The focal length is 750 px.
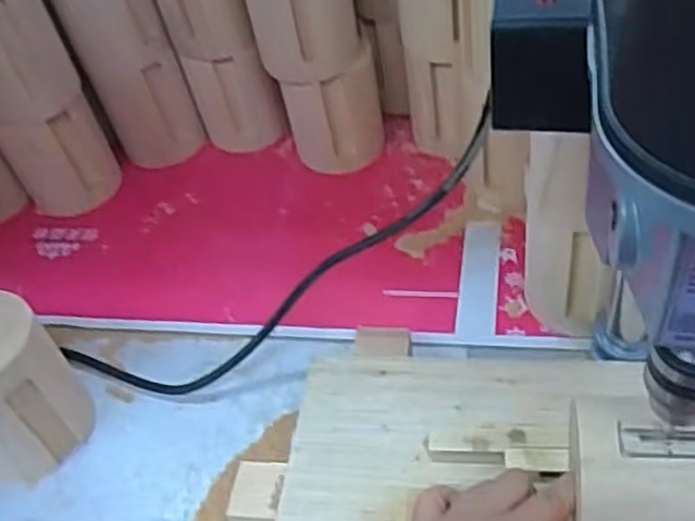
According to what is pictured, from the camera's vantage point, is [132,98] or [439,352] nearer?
[439,352]

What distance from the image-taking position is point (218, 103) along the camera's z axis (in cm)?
68.8

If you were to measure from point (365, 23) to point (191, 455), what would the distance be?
38.5 centimetres

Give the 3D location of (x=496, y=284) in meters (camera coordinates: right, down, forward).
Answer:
(0.112, 0.018, 0.561)

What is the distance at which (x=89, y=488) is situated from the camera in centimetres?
49.5

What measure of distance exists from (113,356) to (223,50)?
267 millimetres

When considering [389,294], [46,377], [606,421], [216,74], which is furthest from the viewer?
[216,74]

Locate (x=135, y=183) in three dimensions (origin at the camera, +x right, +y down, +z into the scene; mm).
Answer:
(-195, -71, 722)

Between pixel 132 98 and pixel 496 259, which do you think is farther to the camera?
pixel 132 98

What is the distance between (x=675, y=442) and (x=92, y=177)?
540mm

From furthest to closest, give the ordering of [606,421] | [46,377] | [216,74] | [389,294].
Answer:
[216,74]
[389,294]
[46,377]
[606,421]

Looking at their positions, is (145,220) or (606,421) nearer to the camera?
(606,421)

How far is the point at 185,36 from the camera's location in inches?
25.31

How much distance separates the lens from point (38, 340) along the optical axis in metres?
0.479

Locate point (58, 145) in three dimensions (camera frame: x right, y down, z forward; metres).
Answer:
(-0.236, -0.094, 0.644)

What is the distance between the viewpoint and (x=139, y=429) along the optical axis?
521mm

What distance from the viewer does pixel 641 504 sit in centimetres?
31.5

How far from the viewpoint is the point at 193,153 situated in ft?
2.418

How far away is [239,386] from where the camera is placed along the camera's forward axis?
1.733 ft

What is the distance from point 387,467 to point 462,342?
12.7cm

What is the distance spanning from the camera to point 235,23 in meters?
0.628

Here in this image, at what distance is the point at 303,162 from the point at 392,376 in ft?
0.907

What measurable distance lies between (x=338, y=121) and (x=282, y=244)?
11.4 centimetres
